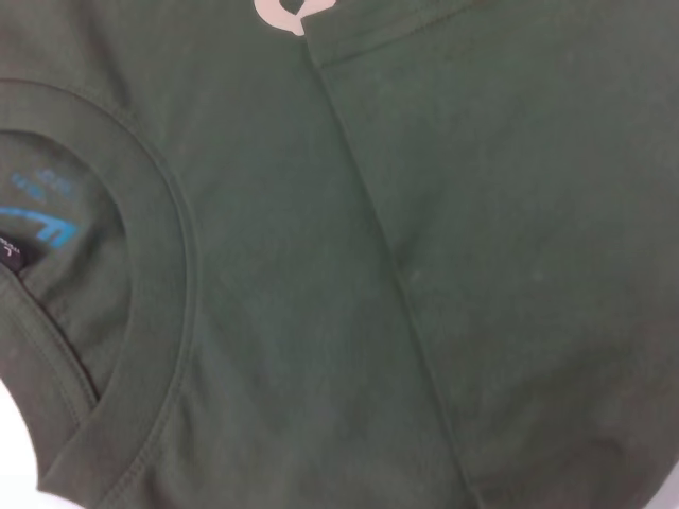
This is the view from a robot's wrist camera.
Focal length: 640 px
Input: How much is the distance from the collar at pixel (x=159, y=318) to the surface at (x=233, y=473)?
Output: About 63 millimeters
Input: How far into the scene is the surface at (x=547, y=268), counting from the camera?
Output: About 223 millimeters
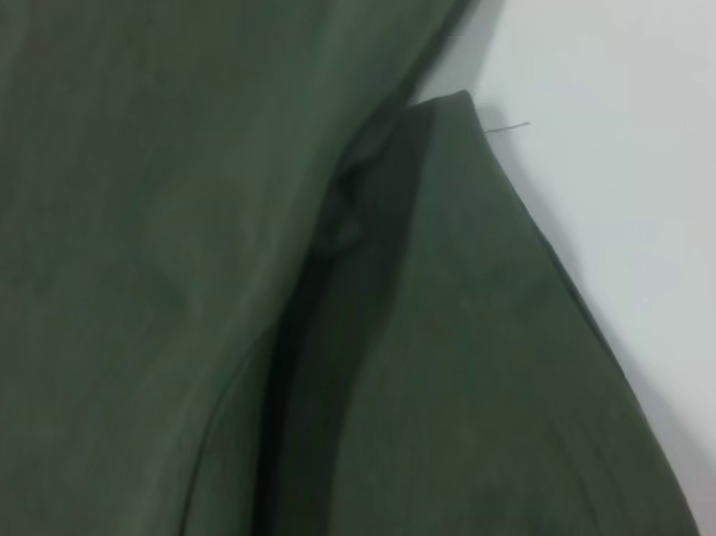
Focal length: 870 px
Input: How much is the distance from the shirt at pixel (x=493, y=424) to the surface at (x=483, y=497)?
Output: About 18 millimeters
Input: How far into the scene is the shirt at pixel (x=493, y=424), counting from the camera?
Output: About 217 millimeters
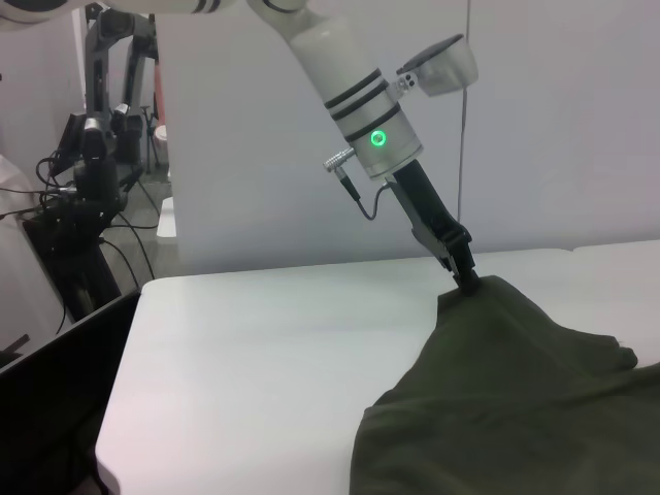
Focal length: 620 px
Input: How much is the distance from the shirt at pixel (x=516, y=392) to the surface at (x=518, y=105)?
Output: About 472 millimeters
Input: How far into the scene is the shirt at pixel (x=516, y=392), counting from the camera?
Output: About 517 millimeters
